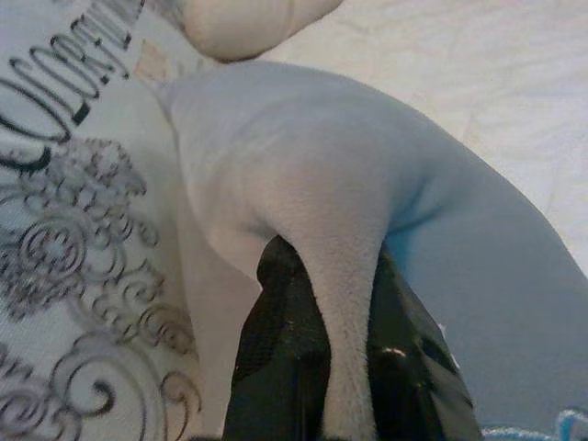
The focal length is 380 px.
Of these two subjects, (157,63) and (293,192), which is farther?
(157,63)

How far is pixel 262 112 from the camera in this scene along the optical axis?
0.452ft

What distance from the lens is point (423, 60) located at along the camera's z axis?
1.917 feet

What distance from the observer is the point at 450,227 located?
0.124m

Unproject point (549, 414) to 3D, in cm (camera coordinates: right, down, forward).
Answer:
(5.7, 4.3, 8.5)

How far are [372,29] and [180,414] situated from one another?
77.8 centimetres

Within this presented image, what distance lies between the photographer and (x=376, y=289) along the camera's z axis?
6.6cm

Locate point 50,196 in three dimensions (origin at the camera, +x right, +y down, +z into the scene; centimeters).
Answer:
(-13.5, -1.5, 20.6)

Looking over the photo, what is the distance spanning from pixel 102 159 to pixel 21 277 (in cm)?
11.7

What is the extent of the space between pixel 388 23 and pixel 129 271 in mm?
727

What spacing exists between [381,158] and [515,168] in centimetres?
33.4

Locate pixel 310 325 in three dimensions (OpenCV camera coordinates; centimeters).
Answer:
(0.2, 1.7, 6.1)

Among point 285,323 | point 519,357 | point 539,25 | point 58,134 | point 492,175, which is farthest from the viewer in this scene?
point 539,25

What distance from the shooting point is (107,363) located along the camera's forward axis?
168 mm

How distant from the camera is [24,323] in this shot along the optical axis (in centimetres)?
15.2

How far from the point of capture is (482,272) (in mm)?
117

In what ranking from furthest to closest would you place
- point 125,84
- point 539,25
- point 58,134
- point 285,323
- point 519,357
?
point 539,25
point 125,84
point 58,134
point 519,357
point 285,323

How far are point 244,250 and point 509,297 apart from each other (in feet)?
0.274

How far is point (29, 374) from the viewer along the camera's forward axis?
0.142 meters

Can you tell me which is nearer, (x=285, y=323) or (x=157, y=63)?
(x=285, y=323)

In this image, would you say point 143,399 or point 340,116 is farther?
point 143,399

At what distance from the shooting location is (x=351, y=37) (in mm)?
785

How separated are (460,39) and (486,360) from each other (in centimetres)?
60.4
